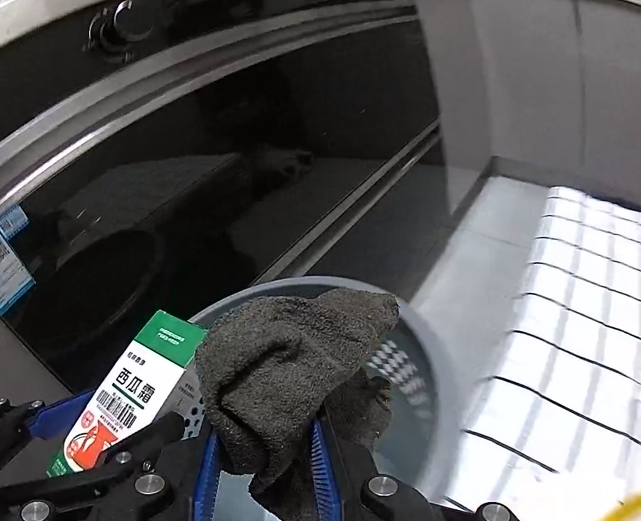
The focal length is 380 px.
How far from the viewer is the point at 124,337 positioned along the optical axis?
33.3 centimetres

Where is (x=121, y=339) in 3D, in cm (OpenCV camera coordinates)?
(-19.8, 7.4, 33.0)

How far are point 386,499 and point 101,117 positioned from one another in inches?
13.69

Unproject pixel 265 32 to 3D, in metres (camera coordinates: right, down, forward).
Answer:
(-0.054, -0.284, 0.396)

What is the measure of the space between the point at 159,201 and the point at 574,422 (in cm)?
39.3

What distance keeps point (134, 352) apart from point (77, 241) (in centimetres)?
16.0

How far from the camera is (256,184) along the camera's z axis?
0.438 metres

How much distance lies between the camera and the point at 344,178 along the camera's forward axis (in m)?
0.573

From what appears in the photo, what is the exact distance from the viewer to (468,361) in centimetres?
73.7

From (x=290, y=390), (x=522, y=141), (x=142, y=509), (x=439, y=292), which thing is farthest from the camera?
(x=522, y=141)

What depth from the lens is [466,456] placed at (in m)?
0.195

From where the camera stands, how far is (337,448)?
88 millimetres

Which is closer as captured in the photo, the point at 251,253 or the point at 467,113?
the point at 251,253

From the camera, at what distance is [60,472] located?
0.459 feet

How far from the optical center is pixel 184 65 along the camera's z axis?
33.2cm

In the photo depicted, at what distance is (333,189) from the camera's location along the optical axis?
1.831 ft

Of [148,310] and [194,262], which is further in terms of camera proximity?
[194,262]

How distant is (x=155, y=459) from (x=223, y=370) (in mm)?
73

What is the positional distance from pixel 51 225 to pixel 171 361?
190 mm

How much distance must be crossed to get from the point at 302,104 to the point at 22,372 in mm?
448

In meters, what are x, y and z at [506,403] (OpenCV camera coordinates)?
(0.128, 0.088, 0.216)

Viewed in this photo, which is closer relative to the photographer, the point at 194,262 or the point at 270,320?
the point at 270,320

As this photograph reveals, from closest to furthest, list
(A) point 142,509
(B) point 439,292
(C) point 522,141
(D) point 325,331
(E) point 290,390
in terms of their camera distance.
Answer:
(A) point 142,509
(E) point 290,390
(D) point 325,331
(B) point 439,292
(C) point 522,141
